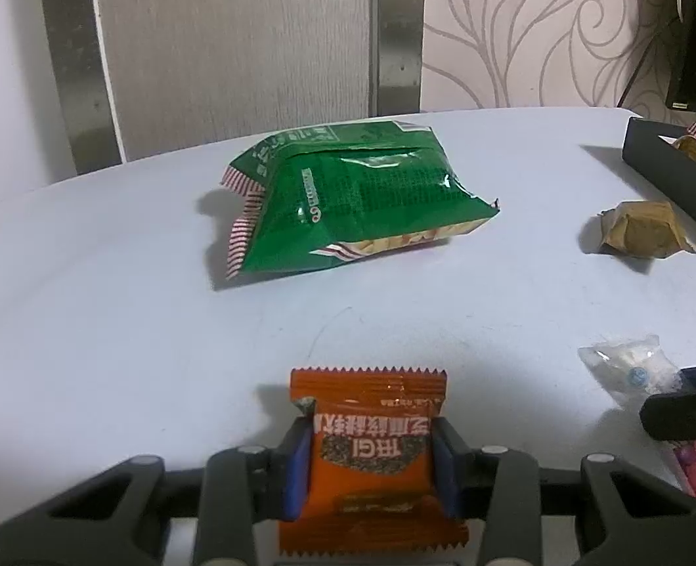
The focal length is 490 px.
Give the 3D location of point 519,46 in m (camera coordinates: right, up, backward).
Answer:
(0.233, 0.333, -0.593)

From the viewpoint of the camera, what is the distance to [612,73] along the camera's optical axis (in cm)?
65.8

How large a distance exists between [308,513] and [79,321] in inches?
6.73

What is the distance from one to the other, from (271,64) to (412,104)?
0.553 feet

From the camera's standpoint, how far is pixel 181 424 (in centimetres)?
17.8

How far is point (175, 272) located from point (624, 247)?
0.860ft

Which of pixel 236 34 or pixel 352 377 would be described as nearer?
pixel 352 377

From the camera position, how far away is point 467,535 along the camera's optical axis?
0.122 m

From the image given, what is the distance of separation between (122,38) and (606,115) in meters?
0.551

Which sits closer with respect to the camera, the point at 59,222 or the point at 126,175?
the point at 59,222

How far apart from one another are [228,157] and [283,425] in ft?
0.886

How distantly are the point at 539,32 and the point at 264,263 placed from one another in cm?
58.4

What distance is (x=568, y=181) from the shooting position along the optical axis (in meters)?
0.350

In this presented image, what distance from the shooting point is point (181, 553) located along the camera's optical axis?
13.0cm

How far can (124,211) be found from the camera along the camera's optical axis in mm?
321

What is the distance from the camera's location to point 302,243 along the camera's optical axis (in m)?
0.233

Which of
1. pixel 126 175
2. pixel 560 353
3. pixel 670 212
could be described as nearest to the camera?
pixel 560 353

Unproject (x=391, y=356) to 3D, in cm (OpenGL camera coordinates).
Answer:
(1.8, -3.1, -20.6)

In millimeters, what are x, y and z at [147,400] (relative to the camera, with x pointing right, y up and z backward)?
(-84, -48, -187)

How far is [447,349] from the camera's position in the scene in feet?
0.684

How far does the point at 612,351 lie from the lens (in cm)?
20.3

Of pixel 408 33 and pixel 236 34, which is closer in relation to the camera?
pixel 236 34

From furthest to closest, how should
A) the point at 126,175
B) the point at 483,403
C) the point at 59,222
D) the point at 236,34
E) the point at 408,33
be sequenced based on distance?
the point at 408,33, the point at 236,34, the point at 126,175, the point at 59,222, the point at 483,403
